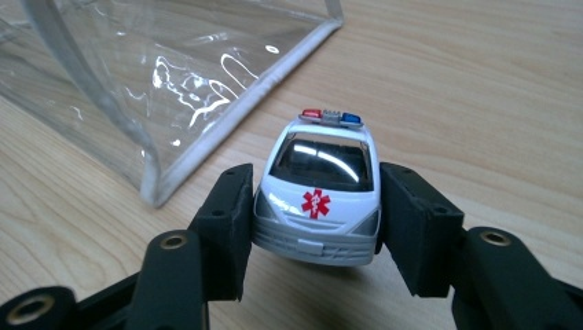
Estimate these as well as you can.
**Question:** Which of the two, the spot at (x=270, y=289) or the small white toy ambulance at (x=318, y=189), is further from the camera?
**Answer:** The spot at (x=270, y=289).

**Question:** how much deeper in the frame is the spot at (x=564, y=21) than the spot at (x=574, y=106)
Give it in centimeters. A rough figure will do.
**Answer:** Around 6 cm.

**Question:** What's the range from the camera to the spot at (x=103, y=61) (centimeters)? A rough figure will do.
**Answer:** Around 23 cm.

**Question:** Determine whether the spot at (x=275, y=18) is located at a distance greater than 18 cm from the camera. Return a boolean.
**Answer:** True

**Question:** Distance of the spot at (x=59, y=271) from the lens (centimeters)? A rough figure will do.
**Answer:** Around 13 cm.

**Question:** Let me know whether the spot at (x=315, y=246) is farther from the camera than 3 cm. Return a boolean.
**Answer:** True

